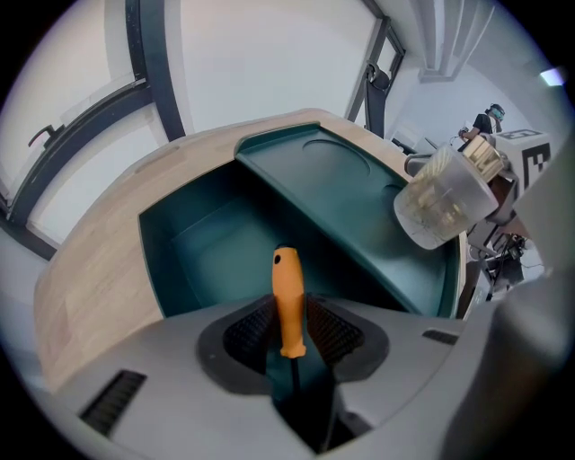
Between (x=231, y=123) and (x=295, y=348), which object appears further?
(x=231, y=123)

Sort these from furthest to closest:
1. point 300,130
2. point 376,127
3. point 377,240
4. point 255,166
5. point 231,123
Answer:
point 376,127 → point 231,123 → point 300,130 → point 255,166 → point 377,240

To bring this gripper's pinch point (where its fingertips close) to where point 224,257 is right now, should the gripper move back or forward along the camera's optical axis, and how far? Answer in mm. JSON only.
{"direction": "forward", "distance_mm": 19}

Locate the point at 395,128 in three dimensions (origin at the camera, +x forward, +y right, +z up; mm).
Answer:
(1437, 1630, 1528)

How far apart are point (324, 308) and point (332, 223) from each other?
55 mm

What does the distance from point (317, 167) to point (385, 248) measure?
0.091 m

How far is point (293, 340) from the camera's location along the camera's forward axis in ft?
0.306

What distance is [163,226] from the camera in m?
0.111

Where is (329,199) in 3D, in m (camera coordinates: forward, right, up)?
(0.101, 0.032, 0.024)

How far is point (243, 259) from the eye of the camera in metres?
0.131

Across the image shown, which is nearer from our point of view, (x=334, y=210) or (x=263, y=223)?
(x=334, y=210)

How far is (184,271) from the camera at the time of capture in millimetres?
116

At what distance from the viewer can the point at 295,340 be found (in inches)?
3.68

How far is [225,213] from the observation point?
0.499 ft

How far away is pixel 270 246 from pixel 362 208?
0.094 m

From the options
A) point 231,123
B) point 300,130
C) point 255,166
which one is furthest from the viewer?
point 231,123

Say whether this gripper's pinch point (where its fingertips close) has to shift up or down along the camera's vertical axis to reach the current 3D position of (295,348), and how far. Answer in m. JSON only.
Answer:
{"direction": "down", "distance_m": 0.046}

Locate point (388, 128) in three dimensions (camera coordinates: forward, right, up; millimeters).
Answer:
(1532, 1578, 1599)

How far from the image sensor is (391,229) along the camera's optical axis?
0.308ft

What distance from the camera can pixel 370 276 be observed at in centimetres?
7.7

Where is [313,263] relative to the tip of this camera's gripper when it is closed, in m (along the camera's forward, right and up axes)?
(0.025, 0.018, 0.019)

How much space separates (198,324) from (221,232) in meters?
0.107

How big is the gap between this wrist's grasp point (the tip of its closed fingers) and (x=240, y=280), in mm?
54

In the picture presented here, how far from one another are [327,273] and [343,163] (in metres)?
0.117

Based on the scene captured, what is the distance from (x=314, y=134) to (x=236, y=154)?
0.353ft

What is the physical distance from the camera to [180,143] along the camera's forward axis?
0.798ft

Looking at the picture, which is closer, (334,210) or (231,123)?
(334,210)
